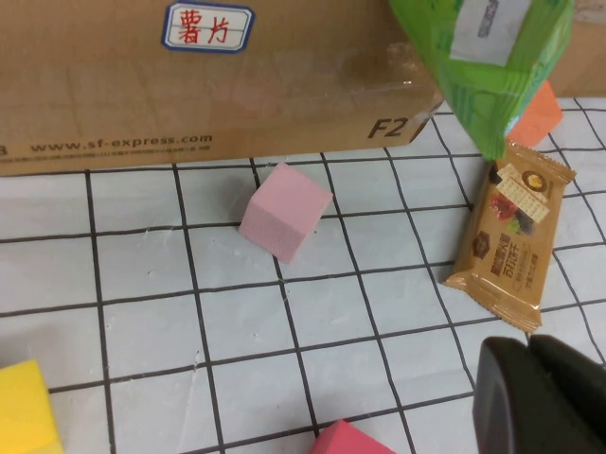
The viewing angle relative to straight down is 35°.
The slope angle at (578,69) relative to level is 87°.
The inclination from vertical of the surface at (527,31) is 5°.
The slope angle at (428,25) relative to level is 73°.
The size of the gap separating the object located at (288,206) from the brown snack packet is 9 centimetres.
